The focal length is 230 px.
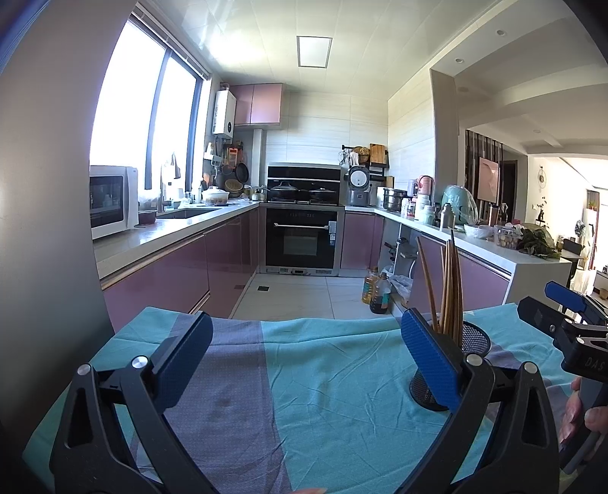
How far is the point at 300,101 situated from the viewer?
2612mm

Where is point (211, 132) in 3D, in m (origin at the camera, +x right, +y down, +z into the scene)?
(-1.013, -1.215, 2.144)

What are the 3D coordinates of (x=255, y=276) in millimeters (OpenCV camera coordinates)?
(-545, 333, 2465)

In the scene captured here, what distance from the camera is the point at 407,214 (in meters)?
1.905

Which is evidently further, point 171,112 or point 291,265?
point 291,265

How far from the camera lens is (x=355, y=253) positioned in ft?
8.311

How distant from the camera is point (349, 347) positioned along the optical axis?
13.61 inches

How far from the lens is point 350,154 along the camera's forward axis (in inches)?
106.97

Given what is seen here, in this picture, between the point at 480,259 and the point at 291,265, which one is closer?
the point at 480,259

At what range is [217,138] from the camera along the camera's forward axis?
7.499 feet

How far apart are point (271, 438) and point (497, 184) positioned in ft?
14.358

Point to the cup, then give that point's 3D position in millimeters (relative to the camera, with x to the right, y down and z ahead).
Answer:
(471, 342), at (218, 127, 233)

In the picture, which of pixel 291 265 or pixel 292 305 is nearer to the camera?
pixel 292 305

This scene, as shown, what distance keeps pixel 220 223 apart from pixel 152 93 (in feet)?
3.920

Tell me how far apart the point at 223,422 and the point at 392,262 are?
77.84 inches

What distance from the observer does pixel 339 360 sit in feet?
1.045

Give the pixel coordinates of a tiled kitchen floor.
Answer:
(288, 296)

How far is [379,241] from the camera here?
239.4 centimetres

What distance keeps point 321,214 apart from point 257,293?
40.57 inches
